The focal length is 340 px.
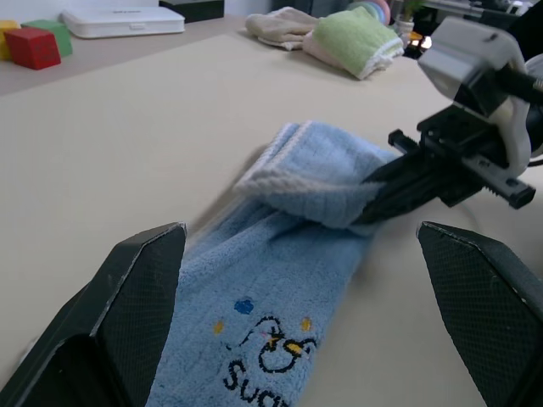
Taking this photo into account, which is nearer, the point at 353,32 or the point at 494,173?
the point at 494,173

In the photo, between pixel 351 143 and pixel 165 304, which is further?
pixel 351 143

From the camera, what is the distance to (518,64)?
0.174 meters

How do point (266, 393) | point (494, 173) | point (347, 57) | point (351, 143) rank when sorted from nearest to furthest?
1. point (266, 393)
2. point (494, 173)
3. point (351, 143)
4. point (347, 57)

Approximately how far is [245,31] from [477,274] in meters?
0.761

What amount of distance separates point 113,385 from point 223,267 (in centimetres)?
13.7

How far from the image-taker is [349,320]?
0.193m

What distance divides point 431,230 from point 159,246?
0.240 feet

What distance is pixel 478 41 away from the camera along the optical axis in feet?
0.570

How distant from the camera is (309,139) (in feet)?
0.977

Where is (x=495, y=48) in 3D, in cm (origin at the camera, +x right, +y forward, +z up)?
(11.4, 16.8, 8.0)

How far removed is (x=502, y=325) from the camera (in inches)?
2.56

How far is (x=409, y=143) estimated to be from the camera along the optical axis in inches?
11.02

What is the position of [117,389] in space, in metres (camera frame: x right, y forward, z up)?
(-0.028, 0.061, -0.034)

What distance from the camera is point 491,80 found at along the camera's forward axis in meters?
0.177

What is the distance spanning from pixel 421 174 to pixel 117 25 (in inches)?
22.44

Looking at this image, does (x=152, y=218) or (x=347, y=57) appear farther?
(x=347, y=57)

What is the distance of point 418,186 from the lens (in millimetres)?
230

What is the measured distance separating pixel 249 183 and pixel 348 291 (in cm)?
9.7

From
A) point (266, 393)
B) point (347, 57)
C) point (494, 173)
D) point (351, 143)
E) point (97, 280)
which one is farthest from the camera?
point (347, 57)

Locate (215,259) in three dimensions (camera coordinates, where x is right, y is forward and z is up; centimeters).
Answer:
(-3.3, 19.8, -3.2)

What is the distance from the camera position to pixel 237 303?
18.3 cm

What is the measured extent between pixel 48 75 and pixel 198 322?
0.419 meters
